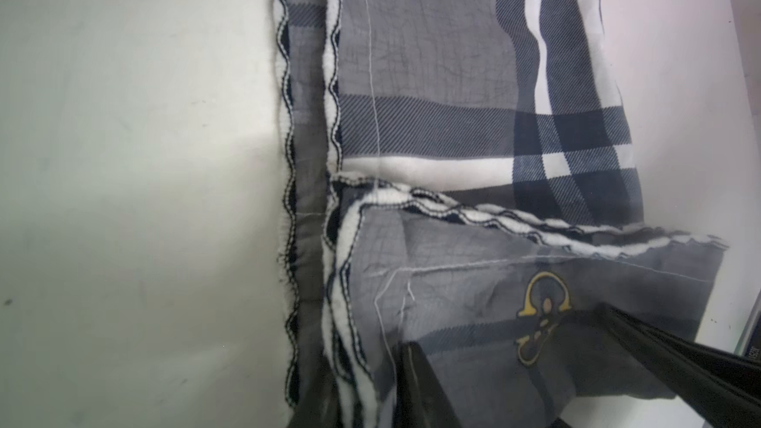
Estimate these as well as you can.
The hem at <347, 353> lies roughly 3 centimetres from the fingertips.
